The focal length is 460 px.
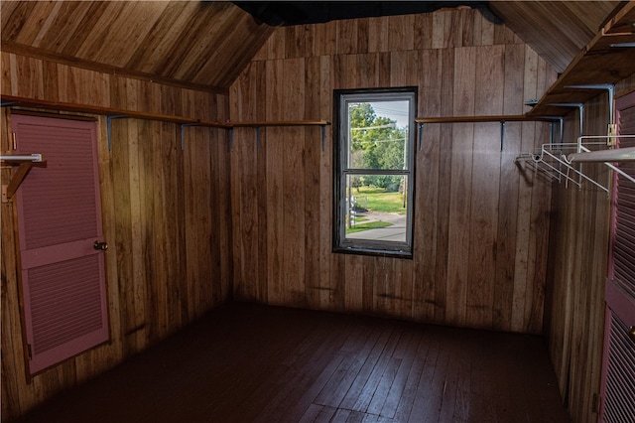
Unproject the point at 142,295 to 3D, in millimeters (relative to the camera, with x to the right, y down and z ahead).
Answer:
(-1350, 646, 3537)

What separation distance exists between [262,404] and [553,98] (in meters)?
2.42

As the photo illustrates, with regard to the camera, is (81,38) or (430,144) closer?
(81,38)

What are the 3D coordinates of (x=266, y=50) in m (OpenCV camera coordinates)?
(-0.49, -1.54, 4.38)

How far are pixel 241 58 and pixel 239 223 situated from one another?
1.61 meters

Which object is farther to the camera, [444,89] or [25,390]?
[444,89]

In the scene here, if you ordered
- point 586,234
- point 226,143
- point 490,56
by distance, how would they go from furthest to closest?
1. point 226,143
2. point 490,56
3. point 586,234

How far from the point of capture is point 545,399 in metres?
2.84

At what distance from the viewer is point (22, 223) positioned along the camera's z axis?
2.61 m

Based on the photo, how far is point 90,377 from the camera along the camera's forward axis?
310 cm

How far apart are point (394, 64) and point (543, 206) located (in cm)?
172

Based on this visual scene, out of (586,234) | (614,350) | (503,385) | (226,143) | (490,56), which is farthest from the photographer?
(226,143)

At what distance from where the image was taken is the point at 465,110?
3.84 meters

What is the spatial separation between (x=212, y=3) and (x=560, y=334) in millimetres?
3288

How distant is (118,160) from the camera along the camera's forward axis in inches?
128

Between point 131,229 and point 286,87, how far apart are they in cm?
194

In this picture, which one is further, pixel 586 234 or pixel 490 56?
pixel 490 56

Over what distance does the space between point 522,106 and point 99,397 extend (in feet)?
12.2

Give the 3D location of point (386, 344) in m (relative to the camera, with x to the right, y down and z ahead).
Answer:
(0.55, 1.06, 3.69)

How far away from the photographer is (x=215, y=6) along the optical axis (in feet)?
10.9

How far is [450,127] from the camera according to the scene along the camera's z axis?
3.89m

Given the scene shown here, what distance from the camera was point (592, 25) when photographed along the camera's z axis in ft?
7.01

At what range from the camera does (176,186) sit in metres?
3.87
